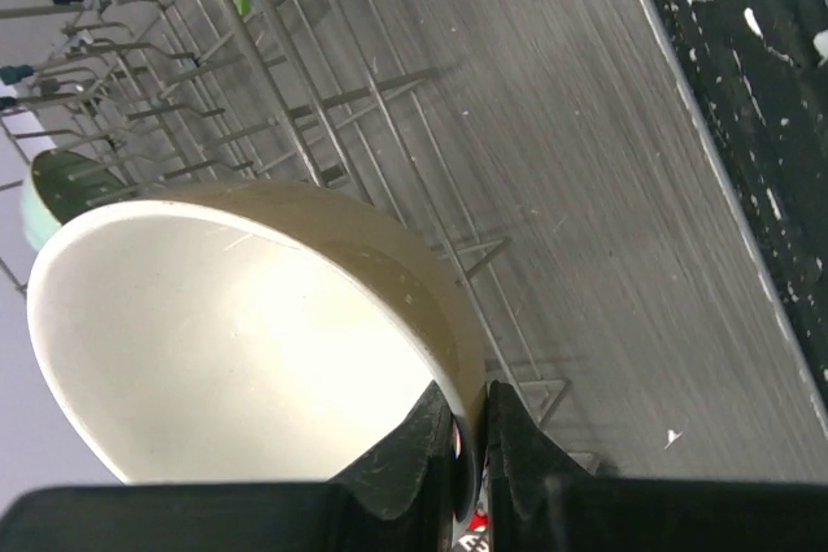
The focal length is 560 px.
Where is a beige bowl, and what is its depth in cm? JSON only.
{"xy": [249, 318], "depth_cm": 17.7}
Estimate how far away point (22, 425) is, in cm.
63.8
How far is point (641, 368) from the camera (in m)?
0.393
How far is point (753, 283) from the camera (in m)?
0.322
